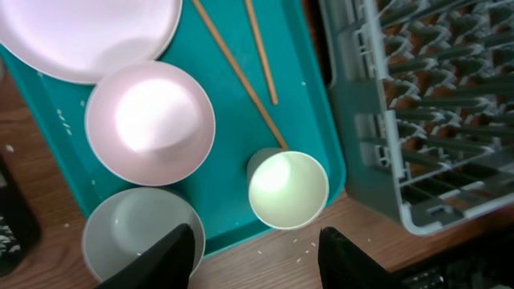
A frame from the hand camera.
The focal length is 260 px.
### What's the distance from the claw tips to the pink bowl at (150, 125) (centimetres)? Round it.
24 centimetres away.

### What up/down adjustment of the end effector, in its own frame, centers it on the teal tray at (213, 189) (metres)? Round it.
You'd move 0.12 metres down.

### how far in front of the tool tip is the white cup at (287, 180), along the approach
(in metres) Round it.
It's 0.17 metres.

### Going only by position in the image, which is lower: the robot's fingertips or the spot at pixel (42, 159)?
The robot's fingertips are lower in the image.

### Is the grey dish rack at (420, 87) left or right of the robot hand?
The grey dish rack at (420, 87)? right.

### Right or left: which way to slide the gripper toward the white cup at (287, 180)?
Easy: right.

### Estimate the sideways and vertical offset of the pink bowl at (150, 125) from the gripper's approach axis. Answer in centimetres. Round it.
Move the gripper 12 centimetres left and 4 centimetres down.

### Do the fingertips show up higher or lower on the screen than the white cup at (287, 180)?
In the picture, the fingertips appear lower than the white cup at (287, 180).

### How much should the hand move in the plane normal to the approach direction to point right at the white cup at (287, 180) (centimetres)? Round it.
The sideways and vertical offset from the gripper's axis to the white cup at (287, 180) is 3 centimetres right and 9 centimetres down.

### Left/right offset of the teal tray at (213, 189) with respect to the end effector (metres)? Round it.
Just about 0.05 metres left.

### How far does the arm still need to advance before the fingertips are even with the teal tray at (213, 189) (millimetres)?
Approx. 191 millimetres.

